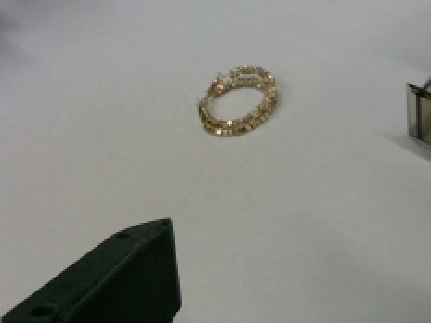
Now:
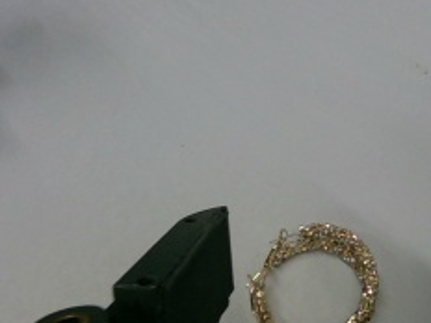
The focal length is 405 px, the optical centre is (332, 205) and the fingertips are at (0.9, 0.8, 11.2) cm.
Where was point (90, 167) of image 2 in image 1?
[88, 65]
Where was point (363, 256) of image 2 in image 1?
[268, 78]
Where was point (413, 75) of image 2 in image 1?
out of view
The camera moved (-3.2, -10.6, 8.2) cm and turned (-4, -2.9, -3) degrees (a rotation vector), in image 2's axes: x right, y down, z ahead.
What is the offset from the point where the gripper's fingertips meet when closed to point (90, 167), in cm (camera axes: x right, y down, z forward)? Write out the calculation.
Match in image 1: (88, 65)
Lens distortion: small
With the camera's turn undone = (88, 65) rotated by (4, 2.9, 3) degrees = (117, 25)
Shift in y = 25 - 167 = -142 px
Pixels from centre = 25 - 205 = -180 px
Depth = (focal length * move down - pixels from centre * move ahead) / shift = (405 * (-10.6) - (-180) * 8.2) / (-142) = (-4293 - (-1476)) / (-142) = -2817 / (-142) = 19.8 cm
Right of the camera ~ -12.0 cm
Down from the camera ~ -1.8 cm
Offset = (right, down, depth) - fingertips = (-12.0, -1.8, 19.8) - (0.9, 0.8, 11.2) = (-12.9, -2.6, 8.6) cm
Between the fingers? no
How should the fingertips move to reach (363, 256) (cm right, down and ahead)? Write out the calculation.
Match in image 1: (268, 78)
Lens distortion: small
With the camera's turn undone = (268, 78) rotated by (4, 2.9, 3) degrees = (295, 44)
Shift in y = 44 - 256 = -212 px
Pixels from centre = 44 - 205 = -161 px
Depth = (focal length * move down - pixels from centre * move ahead) / shift = (405 * (-10.6) - (-161) * 8.2) / (-212) = (-4293 - (-1320.2)) / (-212) = -2972.8 / (-212) = 14.0 cm
Right of the camera = (x - centre x) * depth / focal length = (363 - 332) * 14.0 / 405 = 1.1 cm
Down from the camera = (y - centre y) * depth / focal length = (256 - 205) * 14.0 / 405 = 1.8 cm
Offset = (right, down, depth) - fingertips = (1.1, 1.8, 14.0) - (0.9, 0.8, 11.2) = (0.2, 1.0, 2.8) cm
Between the fingers? no
